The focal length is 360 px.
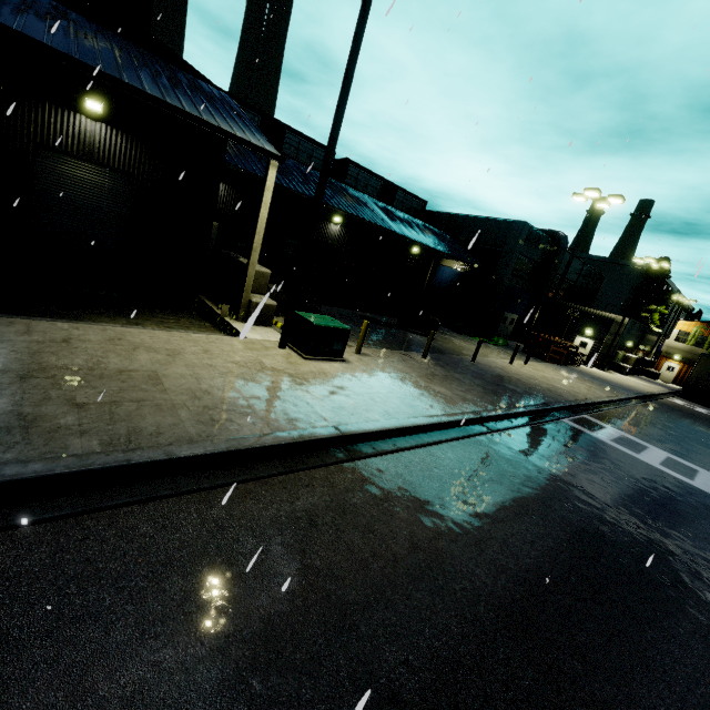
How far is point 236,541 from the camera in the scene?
3.97 meters

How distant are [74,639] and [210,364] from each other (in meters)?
5.56

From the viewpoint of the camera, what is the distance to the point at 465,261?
95.0 feet

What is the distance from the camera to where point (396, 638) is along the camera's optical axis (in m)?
3.45

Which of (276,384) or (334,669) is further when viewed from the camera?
(276,384)

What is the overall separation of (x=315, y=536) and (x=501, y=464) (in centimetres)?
514

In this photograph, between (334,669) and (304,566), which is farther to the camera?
(304,566)

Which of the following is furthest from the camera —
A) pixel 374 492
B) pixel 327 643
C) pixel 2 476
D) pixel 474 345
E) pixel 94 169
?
pixel 474 345

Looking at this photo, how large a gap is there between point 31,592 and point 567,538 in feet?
22.8

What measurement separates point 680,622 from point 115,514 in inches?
287

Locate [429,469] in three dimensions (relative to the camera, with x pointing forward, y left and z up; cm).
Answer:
(673, -142, -218)

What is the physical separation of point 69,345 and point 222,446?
13.7 feet

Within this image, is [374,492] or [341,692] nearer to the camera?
[341,692]

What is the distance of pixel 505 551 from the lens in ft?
16.8

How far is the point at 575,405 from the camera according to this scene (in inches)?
583

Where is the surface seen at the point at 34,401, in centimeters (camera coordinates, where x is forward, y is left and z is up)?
(487, 439, -63)

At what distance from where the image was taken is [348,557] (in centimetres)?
421

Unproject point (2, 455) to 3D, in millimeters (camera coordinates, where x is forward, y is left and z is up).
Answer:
(3838, 3808, -1085)

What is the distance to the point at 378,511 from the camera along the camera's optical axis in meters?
5.15

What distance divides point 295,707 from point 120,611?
5.35ft

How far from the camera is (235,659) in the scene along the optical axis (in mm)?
2896

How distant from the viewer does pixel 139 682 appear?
2.58 meters

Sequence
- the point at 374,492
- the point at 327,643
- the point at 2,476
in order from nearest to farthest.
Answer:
the point at 327,643 < the point at 2,476 < the point at 374,492
